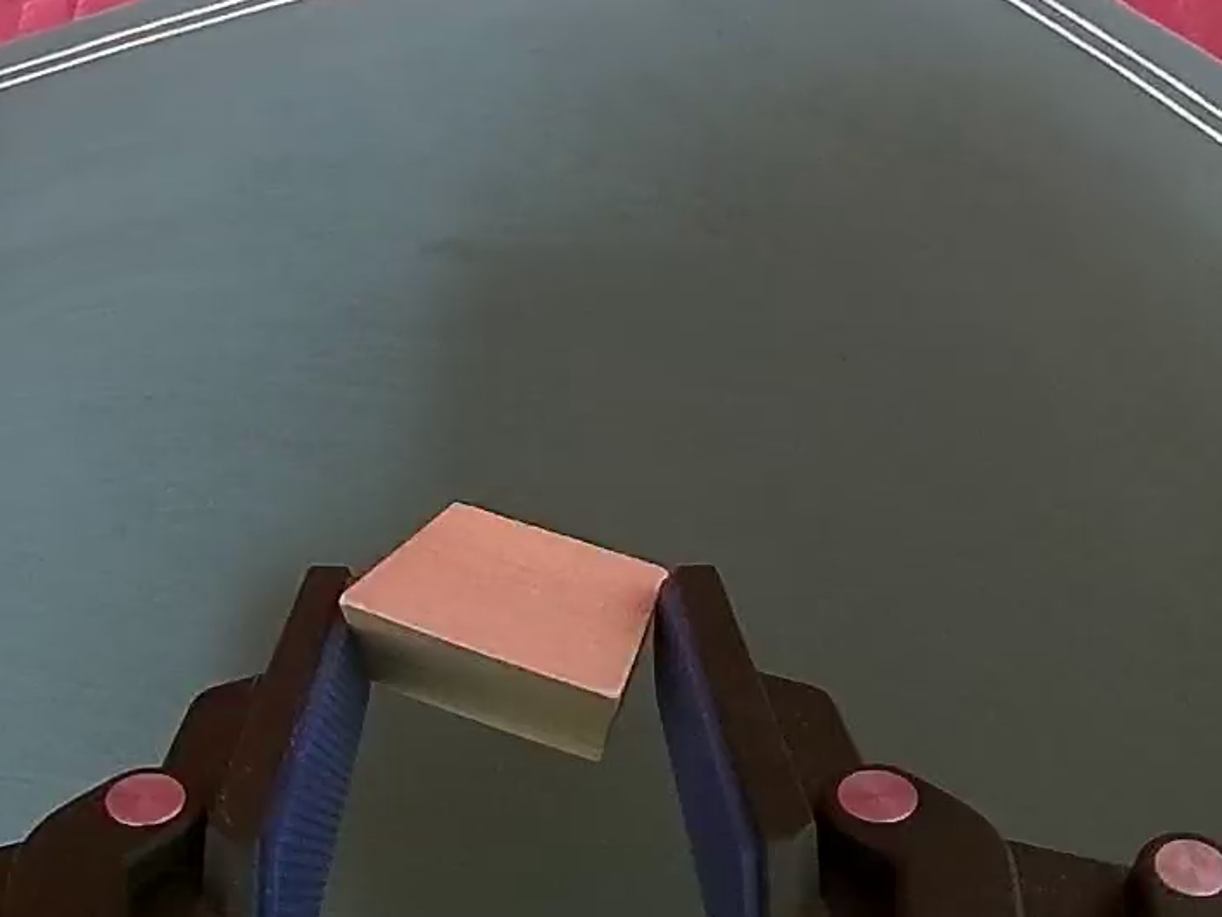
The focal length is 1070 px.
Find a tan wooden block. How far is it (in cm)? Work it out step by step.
Position in the image: (518, 627)
Edges: (363, 576), (634, 666)
Span in the image = √((634 − 363)² + (666 − 576)²) = 286 px
Actual span ≈ 2.9 cm
Depth = focal length × actual span ÷ span in the image = 1070 × 2.9 ÷ 286 = 10.8 cm
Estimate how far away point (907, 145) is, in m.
0.275
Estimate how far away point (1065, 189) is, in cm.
25.6
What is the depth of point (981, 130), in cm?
27.8
